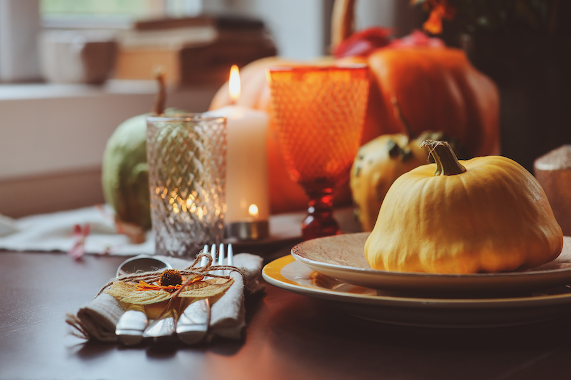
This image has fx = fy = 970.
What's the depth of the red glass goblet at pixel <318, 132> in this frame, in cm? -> 95.3 cm
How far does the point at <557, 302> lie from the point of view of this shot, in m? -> 0.651 m
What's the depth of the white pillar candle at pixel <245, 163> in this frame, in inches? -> 40.0 in
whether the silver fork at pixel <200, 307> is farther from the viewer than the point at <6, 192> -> no
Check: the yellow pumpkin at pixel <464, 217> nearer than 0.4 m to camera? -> no
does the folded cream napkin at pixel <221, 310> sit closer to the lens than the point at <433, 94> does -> yes
